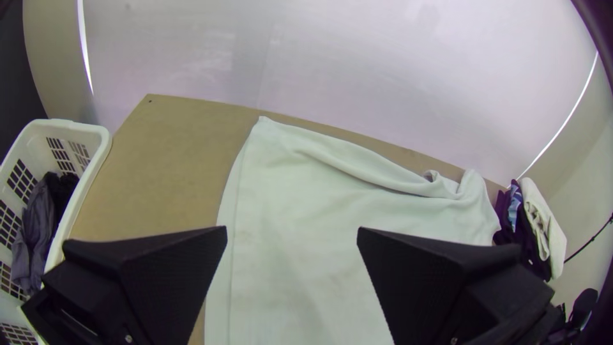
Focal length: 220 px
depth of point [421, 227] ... 12.4 inches
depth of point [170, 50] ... 16.5 inches
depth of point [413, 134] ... 22.5 inches
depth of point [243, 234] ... 10.1 inches
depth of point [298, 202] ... 11.8 inches
